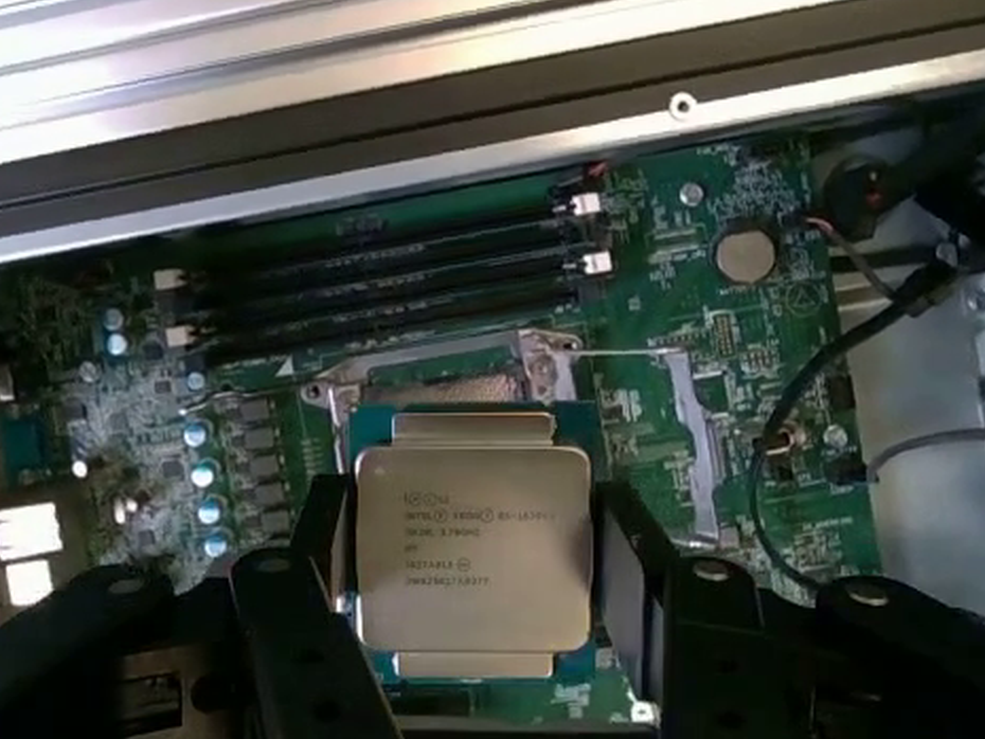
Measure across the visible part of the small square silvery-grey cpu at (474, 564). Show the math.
Real span ≈ 3.3 cm
Opposite edges: (474, 447), (474, 653)
Span in the image = 653 − 447 = 206 px
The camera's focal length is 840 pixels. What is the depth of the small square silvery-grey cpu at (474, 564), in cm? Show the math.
Depth = focal length × real span ÷ span in the image = 840 × 3.3 ÷ 206 = 13.5 cm
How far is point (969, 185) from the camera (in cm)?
29.4
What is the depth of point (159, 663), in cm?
9.3
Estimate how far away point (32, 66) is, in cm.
33.2
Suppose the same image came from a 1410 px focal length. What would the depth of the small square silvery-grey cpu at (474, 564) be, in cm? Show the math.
Depth = focal length × real span ÷ span in the image = 1410 × 3.3 ÷ 206 = 22.6 cm
